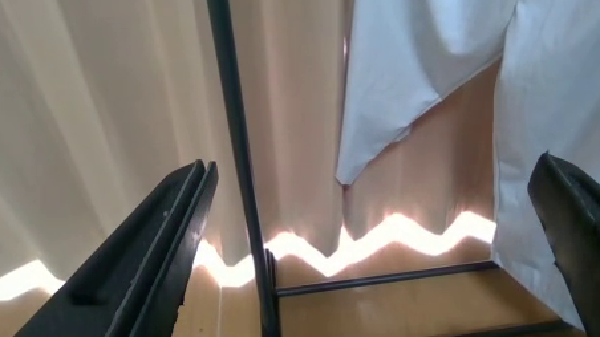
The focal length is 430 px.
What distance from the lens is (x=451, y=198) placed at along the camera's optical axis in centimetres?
90.1

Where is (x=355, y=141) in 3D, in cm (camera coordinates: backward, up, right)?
(-70.8, 4.4, 9.0)

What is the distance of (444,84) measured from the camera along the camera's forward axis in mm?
631

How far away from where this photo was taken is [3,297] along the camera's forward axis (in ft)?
3.06

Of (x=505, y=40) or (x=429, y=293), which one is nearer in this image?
(x=505, y=40)

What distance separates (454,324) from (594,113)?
1.581 feet

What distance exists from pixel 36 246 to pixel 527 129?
919mm

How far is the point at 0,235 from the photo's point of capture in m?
0.88

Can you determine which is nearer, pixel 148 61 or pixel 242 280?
pixel 148 61

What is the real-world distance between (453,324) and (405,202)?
0.27m

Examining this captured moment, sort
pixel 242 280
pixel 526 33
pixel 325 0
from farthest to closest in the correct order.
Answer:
pixel 242 280 > pixel 325 0 > pixel 526 33

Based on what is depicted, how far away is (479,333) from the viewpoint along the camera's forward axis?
77.2cm

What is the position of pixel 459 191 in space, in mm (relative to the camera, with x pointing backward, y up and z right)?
(-889, -49, 338)

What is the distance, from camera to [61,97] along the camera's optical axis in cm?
71.1

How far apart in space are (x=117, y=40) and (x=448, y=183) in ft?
2.12

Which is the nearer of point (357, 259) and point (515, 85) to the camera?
point (515, 85)

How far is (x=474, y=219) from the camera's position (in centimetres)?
93.5

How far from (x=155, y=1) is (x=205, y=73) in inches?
4.81

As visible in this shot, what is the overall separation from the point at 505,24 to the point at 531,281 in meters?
0.39

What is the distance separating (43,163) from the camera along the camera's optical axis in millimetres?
777

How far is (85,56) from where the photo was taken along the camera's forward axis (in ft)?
2.21

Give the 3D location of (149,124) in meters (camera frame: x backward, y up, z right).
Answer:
(-0.735, 0.072, -0.245)

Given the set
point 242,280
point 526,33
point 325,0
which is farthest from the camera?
point 242,280
